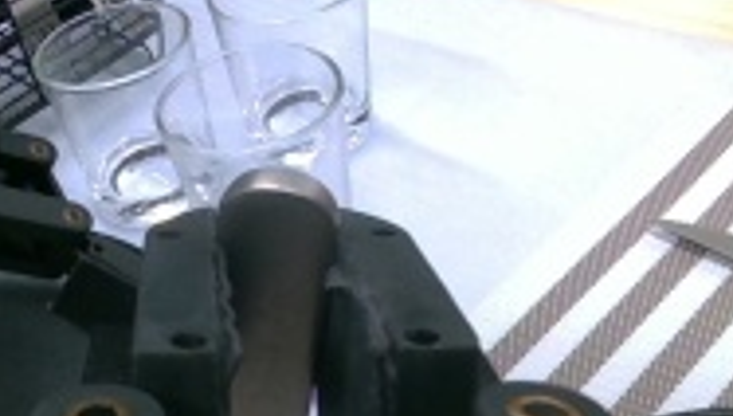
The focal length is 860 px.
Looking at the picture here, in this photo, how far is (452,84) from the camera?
46.3 cm

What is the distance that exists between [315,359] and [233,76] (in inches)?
10.63

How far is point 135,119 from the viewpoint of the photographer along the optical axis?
1.183 ft

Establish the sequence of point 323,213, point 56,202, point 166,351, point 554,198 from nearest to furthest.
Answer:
point 166,351, point 323,213, point 56,202, point 554,198

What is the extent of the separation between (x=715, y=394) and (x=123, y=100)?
245 mm

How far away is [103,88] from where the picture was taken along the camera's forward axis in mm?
343

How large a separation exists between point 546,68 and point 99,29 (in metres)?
0.228

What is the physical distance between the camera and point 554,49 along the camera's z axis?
0.478 metres

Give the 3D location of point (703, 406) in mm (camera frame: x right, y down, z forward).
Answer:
(108, 66, 306)

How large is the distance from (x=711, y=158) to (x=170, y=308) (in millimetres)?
358

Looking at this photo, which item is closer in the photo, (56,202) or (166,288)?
(166,288)

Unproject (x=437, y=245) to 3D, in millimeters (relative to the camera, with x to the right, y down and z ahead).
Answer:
(28, 16, 373)

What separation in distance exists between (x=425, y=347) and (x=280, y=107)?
295 mm

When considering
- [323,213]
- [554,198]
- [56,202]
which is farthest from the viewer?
[554,198]

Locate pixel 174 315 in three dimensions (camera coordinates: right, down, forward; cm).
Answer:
(-1.8, 1.0, 8.0)

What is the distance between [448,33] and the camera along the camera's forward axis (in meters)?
0.502

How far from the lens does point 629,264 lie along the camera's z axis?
35.6 cm

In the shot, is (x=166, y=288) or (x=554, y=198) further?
(x=554, y=198)

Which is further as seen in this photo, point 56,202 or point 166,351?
point 56,202

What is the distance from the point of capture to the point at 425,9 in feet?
1.725

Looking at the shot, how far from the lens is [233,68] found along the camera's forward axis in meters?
0.357

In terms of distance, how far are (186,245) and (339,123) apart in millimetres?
226

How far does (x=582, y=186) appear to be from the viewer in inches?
15.50
